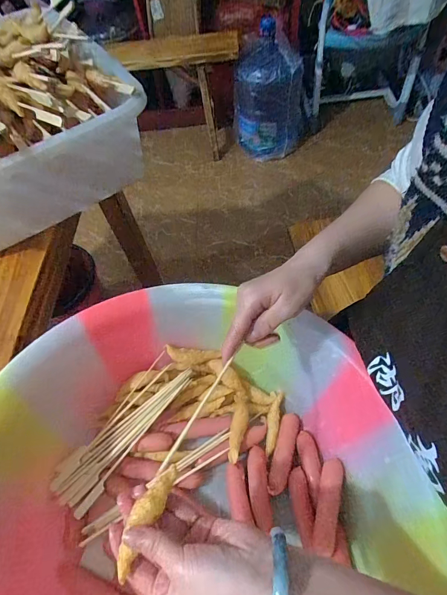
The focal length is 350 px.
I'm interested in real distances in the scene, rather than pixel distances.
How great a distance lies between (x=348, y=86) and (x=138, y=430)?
5.561 feet

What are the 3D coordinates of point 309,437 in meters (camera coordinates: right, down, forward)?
(0.113, 0.185, 0.464)

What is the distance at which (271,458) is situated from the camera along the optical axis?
452 mm

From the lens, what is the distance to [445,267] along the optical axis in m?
0.246

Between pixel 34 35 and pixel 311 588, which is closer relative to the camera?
pixel 311 588

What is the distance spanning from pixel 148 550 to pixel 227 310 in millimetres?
257

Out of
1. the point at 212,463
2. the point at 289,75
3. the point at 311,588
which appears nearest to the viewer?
the point at 311,588

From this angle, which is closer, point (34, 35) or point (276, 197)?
point (34, 35)

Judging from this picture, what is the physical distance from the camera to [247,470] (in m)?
0.447

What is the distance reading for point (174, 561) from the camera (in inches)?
9.88

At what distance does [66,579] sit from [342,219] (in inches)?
19.37

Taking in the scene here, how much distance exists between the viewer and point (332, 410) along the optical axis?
17.22 inches

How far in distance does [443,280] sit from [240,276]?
1.061 metres

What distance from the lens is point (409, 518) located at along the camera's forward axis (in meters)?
0.337

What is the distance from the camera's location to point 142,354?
1.515 ft

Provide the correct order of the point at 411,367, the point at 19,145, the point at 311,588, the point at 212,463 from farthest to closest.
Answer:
the point at 212,463, the point at 19,145, the point at 411,367, the point at 311,588

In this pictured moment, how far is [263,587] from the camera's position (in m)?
0.234

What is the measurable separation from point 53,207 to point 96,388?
234mm

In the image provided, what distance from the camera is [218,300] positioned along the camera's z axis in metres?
0.439

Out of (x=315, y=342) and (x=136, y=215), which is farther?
(x=136, y=215)

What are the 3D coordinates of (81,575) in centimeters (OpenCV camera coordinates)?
(-15.3, 30.1, 38.0)

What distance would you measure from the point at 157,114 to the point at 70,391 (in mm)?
1564

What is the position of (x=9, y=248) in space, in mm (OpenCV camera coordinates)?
(-273, -63, 449)
